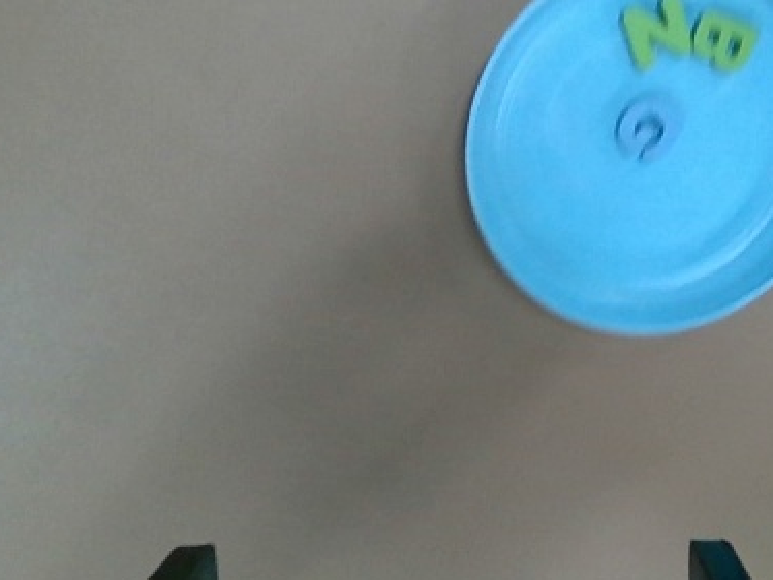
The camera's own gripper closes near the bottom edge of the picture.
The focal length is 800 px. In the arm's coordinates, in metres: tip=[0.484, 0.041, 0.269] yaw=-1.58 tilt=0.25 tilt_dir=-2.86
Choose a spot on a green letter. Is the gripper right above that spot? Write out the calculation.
Green letter: pixel (647, 29)
Going straight down, the gripper lands at: (442, 196)
Gap right in the picture ~ 0.103 m
Gap up in the picture ~ 0.085 m
Picture right, in the arm's axes = (cos(yaw), sin(yaw)) = (cos(-1.58), sin(-1.58)) = (-0.009, -1.000)
Picture up, in the arm's axes = (-sin(yaw), cos(yaw)) = (1.000, -0.009)
Move = gap right * picture right + gap up * picture up = 0.103 * (-0.009, -1.000) + 0.085 * (1.000, -0.009) = (0.084, -0.104) m
Target = tip + move = (0.484, 0.041) + (0.084, -0.104) = (0.568, -0.063) m
Length of the move = sqrt(0.084**2 + (-0.104)**2) = 0.134 m
Lined up (within 0.02 m)? 0.134 >= 0.02, so no
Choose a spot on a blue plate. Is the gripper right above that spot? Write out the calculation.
Blue plate: pixel (660, 129)
Going straight down, the gripper lands at: (442, 196)
Gap right in the picture ~ 0.114 m
Gap up in the picture ~ 0.034 m
Picture right, in the arm's axes = (cos(yaw), sin(yaw)) = (cos(-1.58), sin(-1.58)) = (-0.009, -1.000)
Picture up, in the arm's axes = (-sin(yaw), cos(yaw)) = (1.000, -0.009)
Move = gap right * picture right + gap up * picture up = 0.114 * (-0.009, -1.000) + 0.034 * (1.000, -0.009) = (0.033, -0.114) m
Target = tip + move = (0.484, 0.041) + (0.033, -0.114) = (0.517, -0.073) m
Length of the move = sqrt(0.033**2 + (-0.114)**2) = 0.119 m
Lined up (within 0.02 m)? 0.119 >= 0.02, so no
